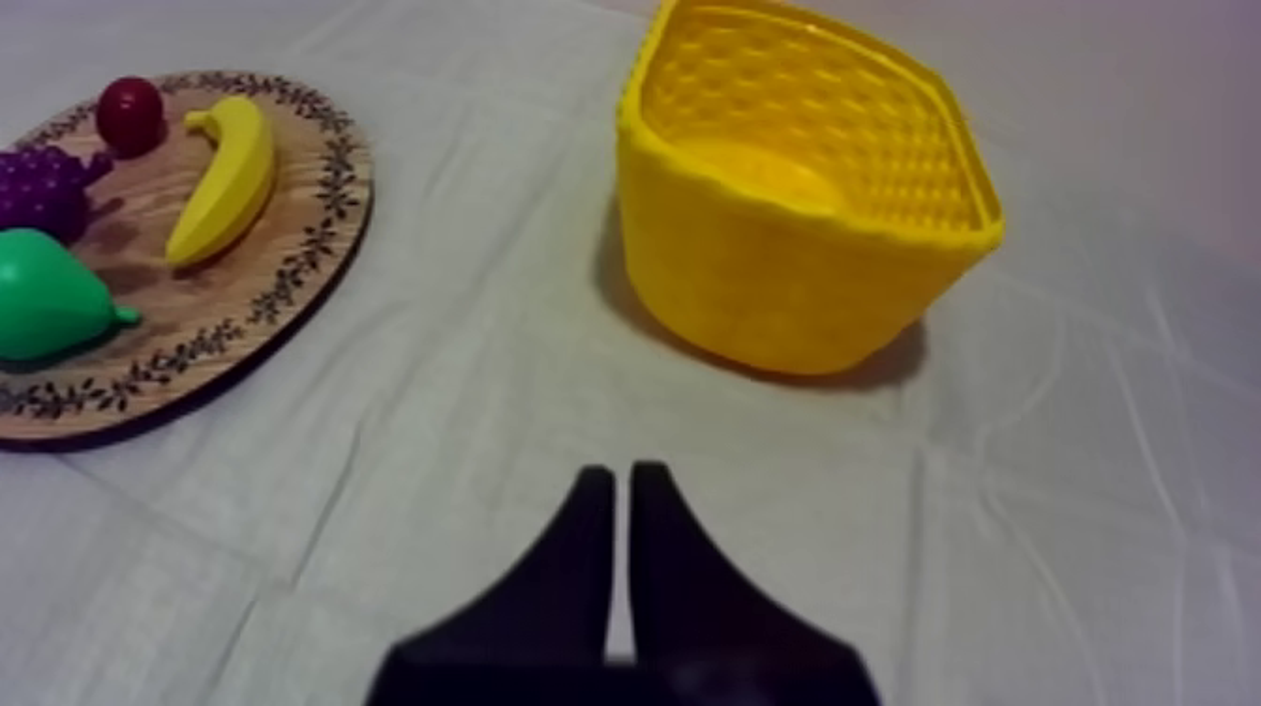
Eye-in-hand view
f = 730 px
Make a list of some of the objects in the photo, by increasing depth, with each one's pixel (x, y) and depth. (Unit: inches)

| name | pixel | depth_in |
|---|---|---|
| green toy pear | [51, 303] | 9.6 |
| round wooden board | [199, 325] | 11.5 |
| yellow toy banana | [239, 181] | 12.7 |
| red toy cherry | [130, 119] | 13.6 |
| yellow plastic basket | [796, 188] | 17.9 |

